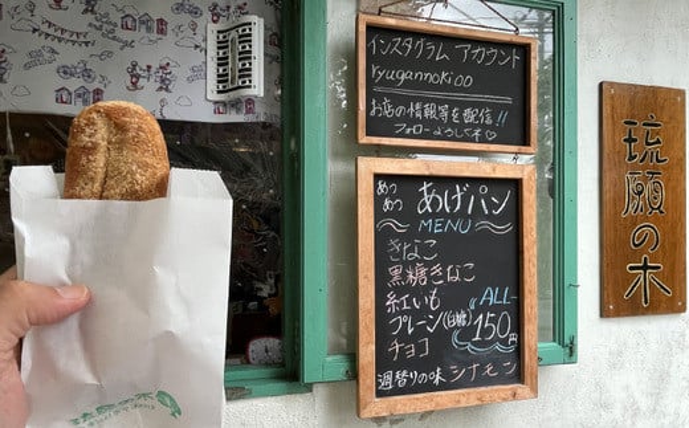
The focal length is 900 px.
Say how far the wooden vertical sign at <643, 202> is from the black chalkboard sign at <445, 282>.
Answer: 62 centimetres.
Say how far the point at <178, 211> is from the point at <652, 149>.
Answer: 146 centimetres.
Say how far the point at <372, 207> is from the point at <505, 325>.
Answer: 45 centimetres.
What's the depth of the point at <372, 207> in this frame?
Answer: 199 centimetres.
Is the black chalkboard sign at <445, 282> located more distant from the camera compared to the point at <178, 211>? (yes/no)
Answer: Yes.
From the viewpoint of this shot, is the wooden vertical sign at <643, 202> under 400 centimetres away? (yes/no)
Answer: Yes.
